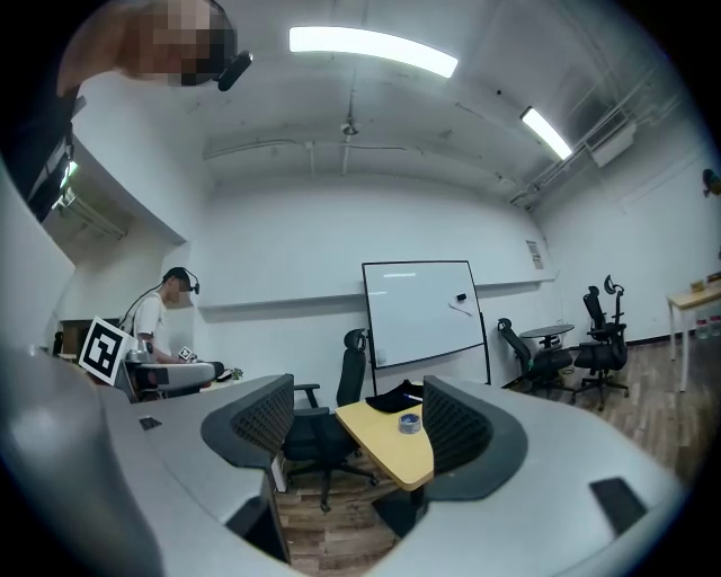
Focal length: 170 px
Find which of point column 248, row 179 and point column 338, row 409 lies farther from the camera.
Point column 248, row 179.
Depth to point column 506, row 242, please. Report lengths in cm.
200 cm.
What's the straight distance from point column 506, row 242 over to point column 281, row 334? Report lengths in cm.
313 cm.
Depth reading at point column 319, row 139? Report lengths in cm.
136 cm.
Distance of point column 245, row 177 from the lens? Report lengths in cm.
157 cm.
